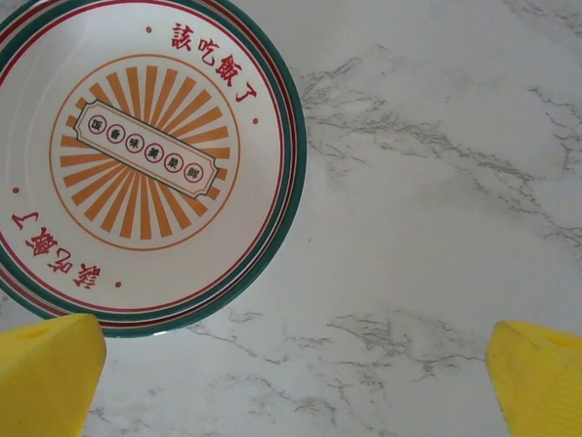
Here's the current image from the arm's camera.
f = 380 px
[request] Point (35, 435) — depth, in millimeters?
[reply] Estimated at 74 millimeters.
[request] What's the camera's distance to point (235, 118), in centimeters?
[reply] That's 21.4 centimeters.
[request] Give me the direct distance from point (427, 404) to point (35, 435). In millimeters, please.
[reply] Straight line: 211 millimeters.
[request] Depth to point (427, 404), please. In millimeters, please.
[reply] Roughly 225 millimeters from the viewpoint.
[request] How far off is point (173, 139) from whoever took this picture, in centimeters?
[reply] Roughly 21.7 centimeters.
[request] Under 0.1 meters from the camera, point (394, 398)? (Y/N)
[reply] N
